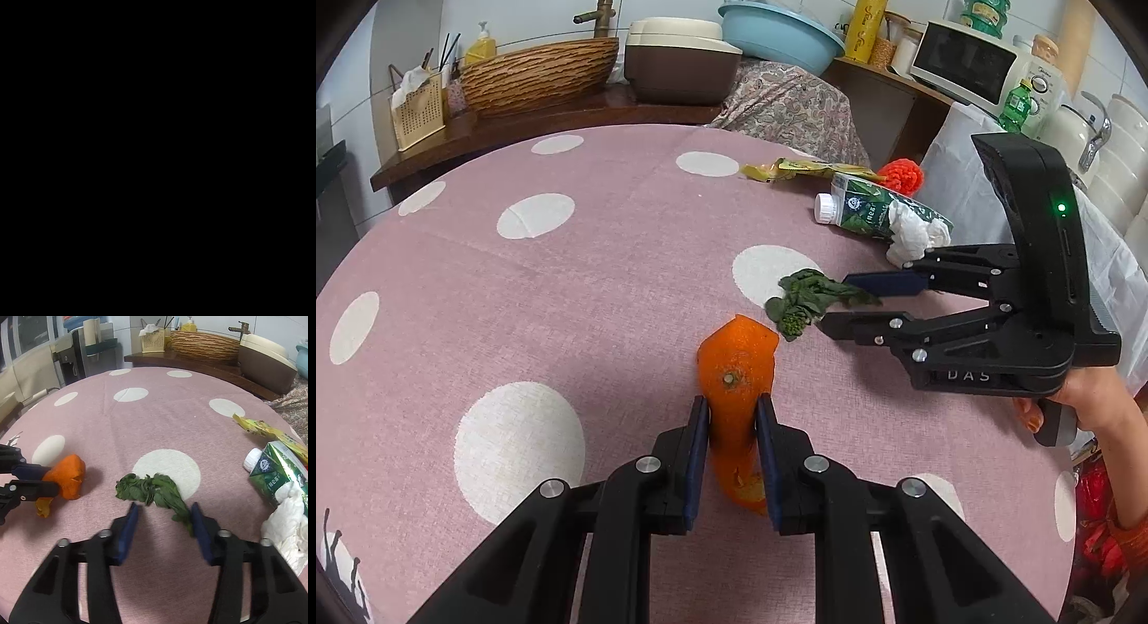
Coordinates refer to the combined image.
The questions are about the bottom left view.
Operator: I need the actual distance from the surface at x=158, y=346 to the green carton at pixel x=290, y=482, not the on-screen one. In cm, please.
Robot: Roughly 91.2 cm
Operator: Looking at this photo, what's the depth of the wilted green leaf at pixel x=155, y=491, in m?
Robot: Roughly 0.135 m
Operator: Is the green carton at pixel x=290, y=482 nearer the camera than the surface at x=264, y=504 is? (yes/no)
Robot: Yes
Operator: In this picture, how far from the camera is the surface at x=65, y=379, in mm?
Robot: Roughly 765 mm
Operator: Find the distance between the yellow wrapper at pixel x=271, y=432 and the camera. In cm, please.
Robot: Roughly 13.4 cm
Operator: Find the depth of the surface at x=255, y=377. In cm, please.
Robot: Roughly 33.8 cm
